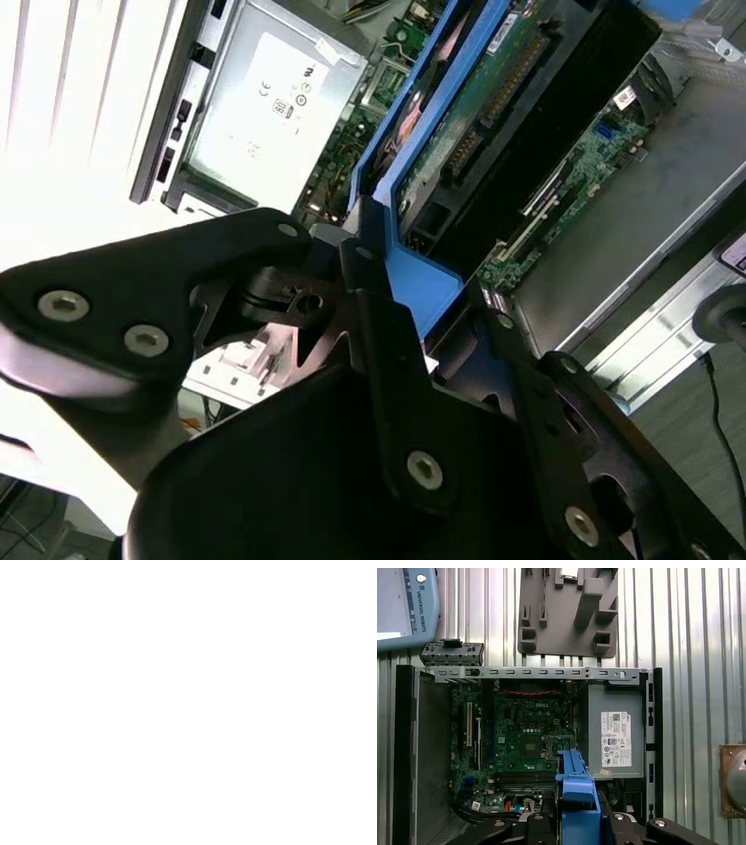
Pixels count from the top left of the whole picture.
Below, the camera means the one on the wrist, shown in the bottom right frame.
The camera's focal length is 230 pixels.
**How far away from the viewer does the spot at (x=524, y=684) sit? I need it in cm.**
I'd say 32.0 cm.

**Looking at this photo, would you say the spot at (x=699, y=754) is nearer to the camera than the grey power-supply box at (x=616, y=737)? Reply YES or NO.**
NO

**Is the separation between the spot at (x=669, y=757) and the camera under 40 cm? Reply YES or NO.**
NO

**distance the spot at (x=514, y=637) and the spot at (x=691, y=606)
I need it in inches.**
Just about 15.6 in.

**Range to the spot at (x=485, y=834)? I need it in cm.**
9.6 cm.

